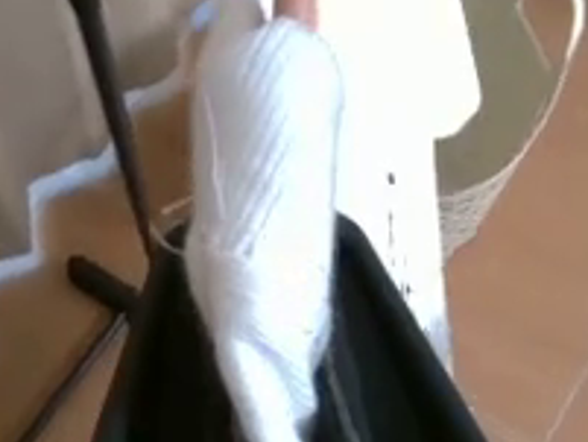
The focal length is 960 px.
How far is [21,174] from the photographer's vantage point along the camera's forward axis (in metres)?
1.359

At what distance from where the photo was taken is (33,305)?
140.2cm

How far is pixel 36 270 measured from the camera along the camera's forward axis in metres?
1.431

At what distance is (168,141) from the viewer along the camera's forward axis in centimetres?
152.9

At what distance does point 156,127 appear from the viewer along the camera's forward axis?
155.1 centimetres

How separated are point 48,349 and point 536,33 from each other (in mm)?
803

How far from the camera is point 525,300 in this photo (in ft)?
4.649

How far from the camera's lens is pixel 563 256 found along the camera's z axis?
145.3 cm

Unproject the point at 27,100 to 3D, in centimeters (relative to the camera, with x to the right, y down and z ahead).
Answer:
(-36.1, -16.2, 126.6)

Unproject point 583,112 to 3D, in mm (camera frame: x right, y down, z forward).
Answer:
(457, -169, 1578)

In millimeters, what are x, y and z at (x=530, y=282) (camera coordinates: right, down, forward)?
(345, 94, 1433)

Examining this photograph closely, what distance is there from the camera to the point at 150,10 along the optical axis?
1426mm

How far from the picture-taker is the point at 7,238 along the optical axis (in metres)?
1.406
